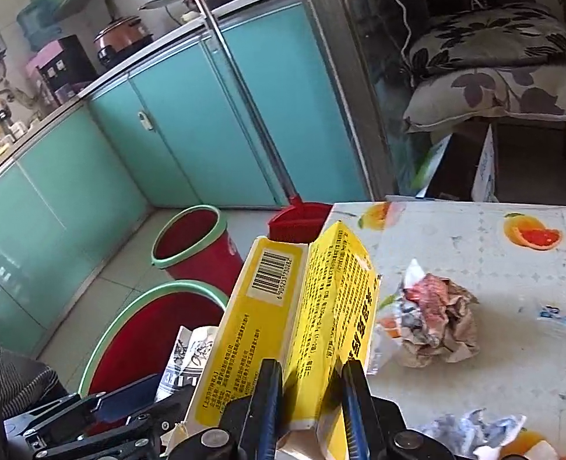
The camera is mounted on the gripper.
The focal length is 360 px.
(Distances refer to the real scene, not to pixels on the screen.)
Between the point at [72, 213] and the point at [467, 52], the distance is 159.3 cm.
Looking at the point at [72, 213] and the point at [528, 150], the camera sits closer to the point at [528, 150].
Between the point at [467, 52] and the point at [71, 236], the lens is nearest to the point at [467, 52].
The depth of the point at [350, 306] is 12.6 cm.
Of the point at [285, 34] and the point at [499, 125], the one with the larger depth is the point at [499, 125].
The Euclidean distance from the point at [350, 306] to the point at [285, 34] measures 86.5 cm.
